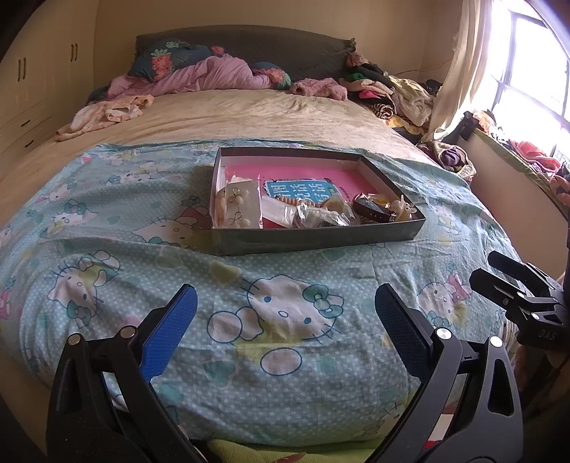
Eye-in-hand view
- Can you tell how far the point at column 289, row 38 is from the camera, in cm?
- 144.9 cm
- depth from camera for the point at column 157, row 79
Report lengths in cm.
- 95.4 cm
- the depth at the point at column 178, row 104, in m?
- 0.840 m
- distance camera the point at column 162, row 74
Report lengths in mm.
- 951 mm
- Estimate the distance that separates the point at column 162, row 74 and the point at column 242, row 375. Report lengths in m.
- 1.506 m
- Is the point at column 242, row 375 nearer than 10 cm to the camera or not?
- No
